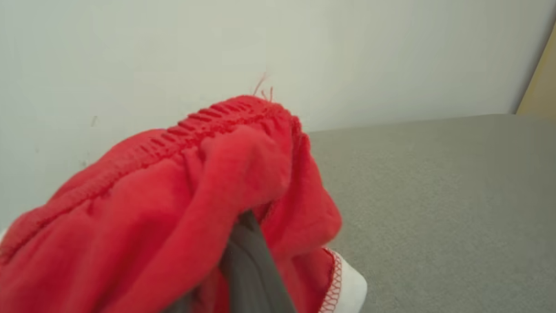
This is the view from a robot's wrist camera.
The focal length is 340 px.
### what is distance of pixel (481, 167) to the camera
55.7 cm or so.

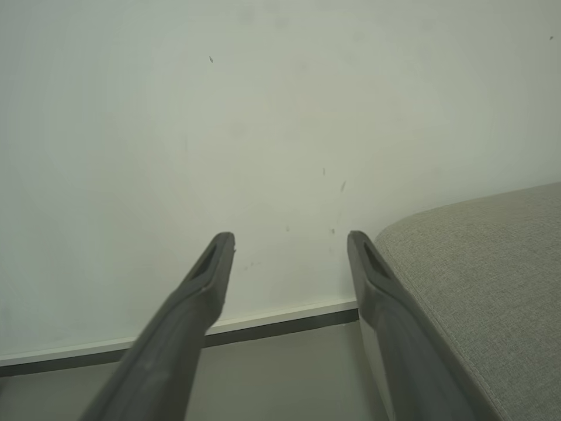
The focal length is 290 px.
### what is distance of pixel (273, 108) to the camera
47.5 cm or so.

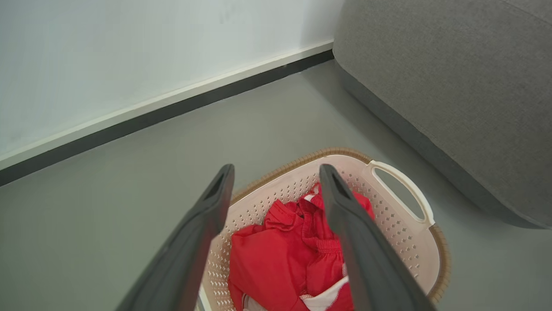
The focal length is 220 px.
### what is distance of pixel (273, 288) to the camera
28.9 cm or so.

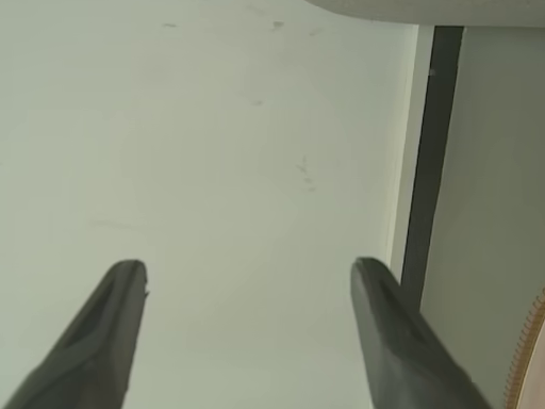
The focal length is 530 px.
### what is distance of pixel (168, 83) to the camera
62.5 cm or so.

